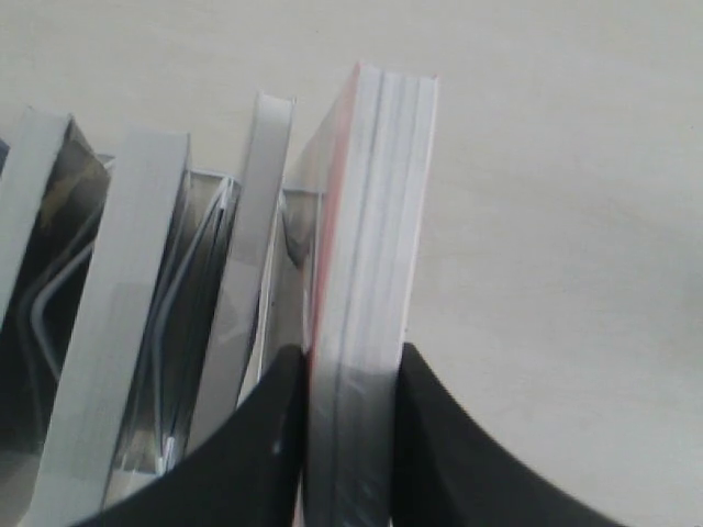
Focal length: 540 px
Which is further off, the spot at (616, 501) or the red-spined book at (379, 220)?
It's the spot at (616, 501).

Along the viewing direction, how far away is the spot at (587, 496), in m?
Roughly 0.375 m.

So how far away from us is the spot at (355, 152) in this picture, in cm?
Maybe 9.6 cm.

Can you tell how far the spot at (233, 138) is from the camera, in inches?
That's 14.8 in.

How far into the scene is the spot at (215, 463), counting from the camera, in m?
The spot at (215, 463) sits about 0.070 m away.

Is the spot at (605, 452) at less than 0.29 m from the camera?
No.

